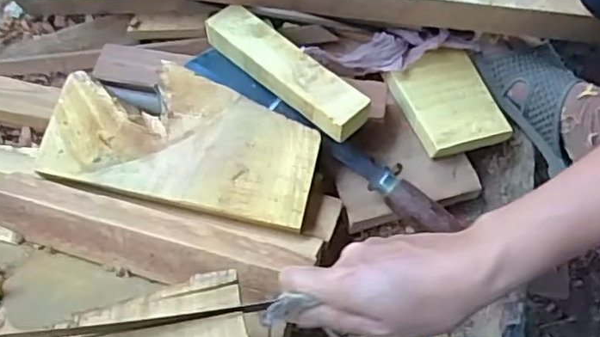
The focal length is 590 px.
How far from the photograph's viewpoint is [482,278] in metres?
0.345

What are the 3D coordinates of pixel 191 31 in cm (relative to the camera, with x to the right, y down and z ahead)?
(-11.7, -14.8, 63.6)

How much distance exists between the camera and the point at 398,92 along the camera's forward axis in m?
0.612

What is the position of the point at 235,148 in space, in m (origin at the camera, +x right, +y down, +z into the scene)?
(-0.058, -0.018, 0.538)

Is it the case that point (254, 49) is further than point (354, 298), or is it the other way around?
point (254, 49)

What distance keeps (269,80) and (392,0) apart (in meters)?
0.146

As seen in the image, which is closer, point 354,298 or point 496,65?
point 354,298

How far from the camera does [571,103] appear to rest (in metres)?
0.582

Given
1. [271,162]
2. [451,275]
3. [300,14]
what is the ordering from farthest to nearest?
[300,14], [271,162], [451,275]

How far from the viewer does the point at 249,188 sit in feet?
1.729

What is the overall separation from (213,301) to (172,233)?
0.115 meters

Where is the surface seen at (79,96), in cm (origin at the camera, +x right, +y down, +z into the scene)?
(-20.6, -6.7, 55.4)

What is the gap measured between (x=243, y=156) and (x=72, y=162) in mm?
153

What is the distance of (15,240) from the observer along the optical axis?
19.72 inches

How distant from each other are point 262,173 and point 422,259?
0.669ft

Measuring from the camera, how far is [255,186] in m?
0.527

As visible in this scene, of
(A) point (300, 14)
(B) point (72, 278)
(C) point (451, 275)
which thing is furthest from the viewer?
(A) point (300, 14)

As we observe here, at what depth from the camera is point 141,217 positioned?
1.621ft

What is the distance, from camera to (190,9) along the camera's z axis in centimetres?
64.0

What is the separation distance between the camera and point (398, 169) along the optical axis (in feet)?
1.893

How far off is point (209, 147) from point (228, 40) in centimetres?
11.0

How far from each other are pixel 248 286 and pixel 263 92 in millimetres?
201

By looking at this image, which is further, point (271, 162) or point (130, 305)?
point (271, 162)
